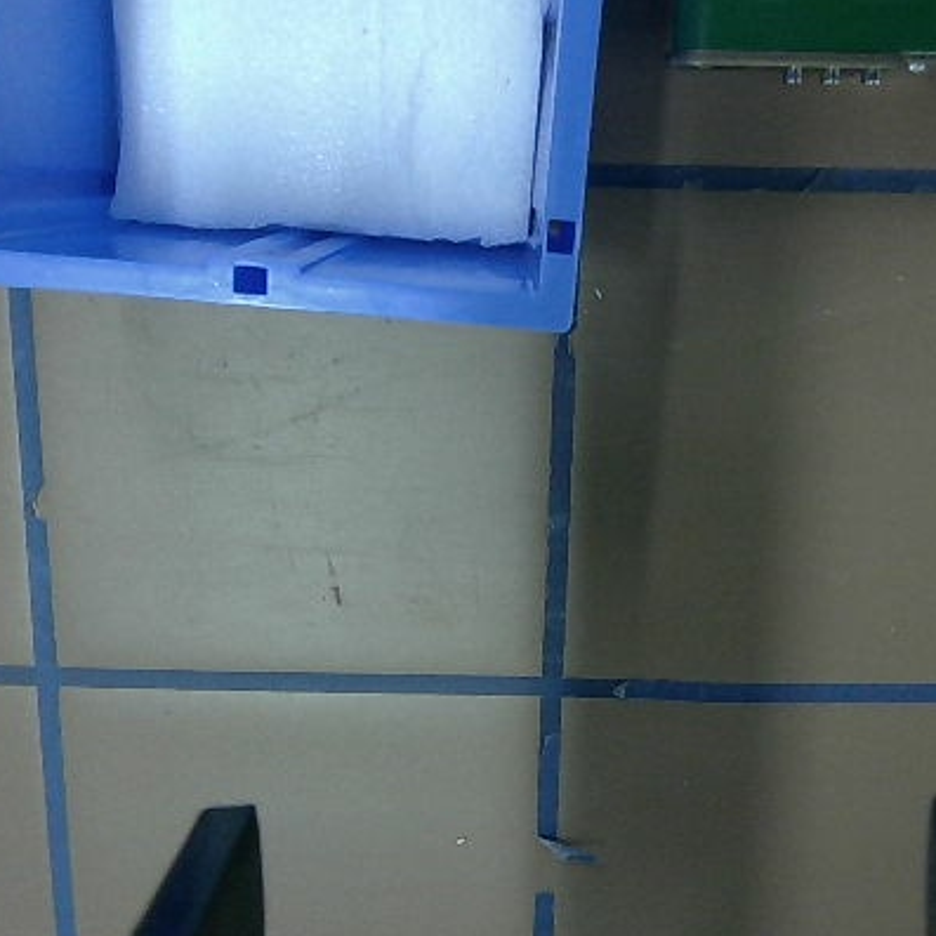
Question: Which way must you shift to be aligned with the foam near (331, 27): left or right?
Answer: Left.

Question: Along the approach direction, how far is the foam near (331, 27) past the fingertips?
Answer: 28.2 cm.

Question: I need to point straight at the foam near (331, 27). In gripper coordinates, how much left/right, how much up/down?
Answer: Left 8.0 cm / up 18.5 cm.

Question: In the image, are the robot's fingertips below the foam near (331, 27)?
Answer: Yes.

